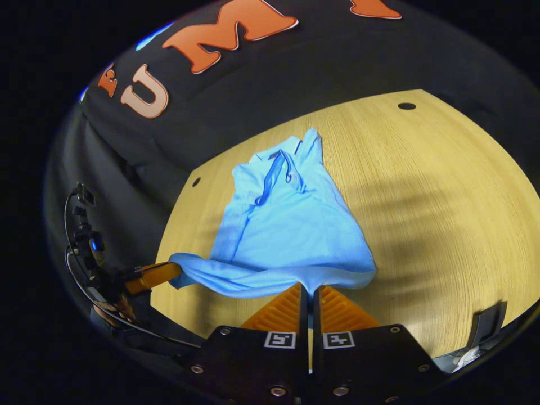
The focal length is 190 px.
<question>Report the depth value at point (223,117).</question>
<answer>The depth is 56.8 cm.</answer>
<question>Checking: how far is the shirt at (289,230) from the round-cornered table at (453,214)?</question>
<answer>That's roughly 26.0 cm.</answer>
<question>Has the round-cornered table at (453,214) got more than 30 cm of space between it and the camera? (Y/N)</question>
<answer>N</answer>
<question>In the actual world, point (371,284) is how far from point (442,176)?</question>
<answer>Close to 22.0 cm.</answer>
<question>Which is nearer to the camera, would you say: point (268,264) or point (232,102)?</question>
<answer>Point (268,264) is closer to the camera.</answer>
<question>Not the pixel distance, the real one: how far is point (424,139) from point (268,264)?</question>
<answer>Close to 40.4 cm.</answer>
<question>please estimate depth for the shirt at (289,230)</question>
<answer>The shirt at (289,230) sits about 29.5 cm away.</answer>
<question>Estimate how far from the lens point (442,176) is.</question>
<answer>Depth: 18.1 cm.</answer>
